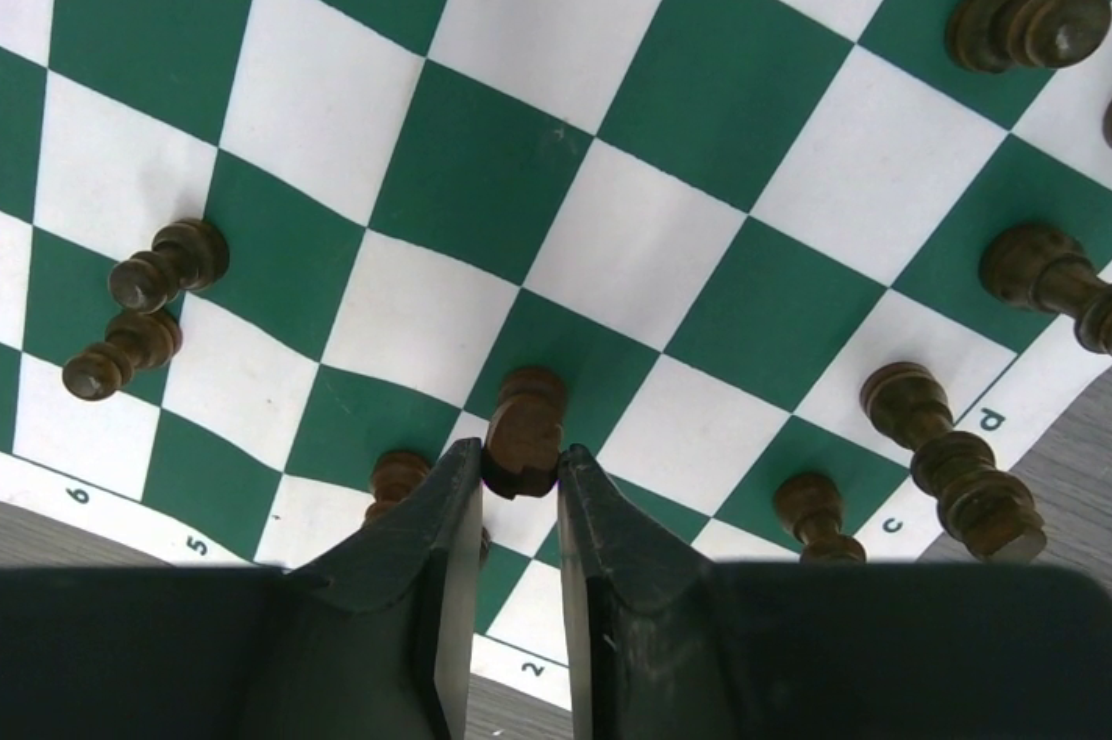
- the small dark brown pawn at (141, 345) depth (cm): 15.7
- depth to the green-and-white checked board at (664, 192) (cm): 14.4
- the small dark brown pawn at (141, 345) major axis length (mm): 28
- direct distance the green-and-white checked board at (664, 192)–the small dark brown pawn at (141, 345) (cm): 12.4
